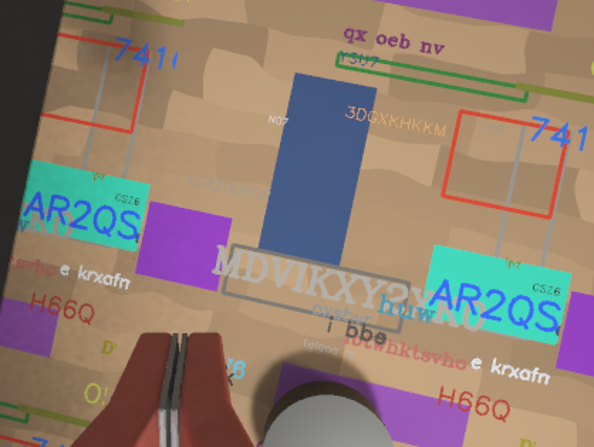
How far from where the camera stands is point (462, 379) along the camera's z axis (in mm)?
253

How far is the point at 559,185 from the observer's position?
0.835ft

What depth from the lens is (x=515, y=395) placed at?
0.25m

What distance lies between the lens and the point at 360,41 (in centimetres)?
25.1

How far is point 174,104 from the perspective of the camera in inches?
9.76

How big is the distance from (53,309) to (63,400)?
0.142ft

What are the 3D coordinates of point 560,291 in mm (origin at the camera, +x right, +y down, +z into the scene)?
(115, 30, 255)

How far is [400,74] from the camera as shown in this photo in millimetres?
252

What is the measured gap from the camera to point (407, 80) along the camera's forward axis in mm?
252

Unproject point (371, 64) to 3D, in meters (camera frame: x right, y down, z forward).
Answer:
(0.033, -0.072, 0.251)

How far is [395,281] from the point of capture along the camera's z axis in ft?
0.83

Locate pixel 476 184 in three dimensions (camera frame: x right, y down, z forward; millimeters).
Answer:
(80, -18, 253)

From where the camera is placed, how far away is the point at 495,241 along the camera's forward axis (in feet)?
0.83
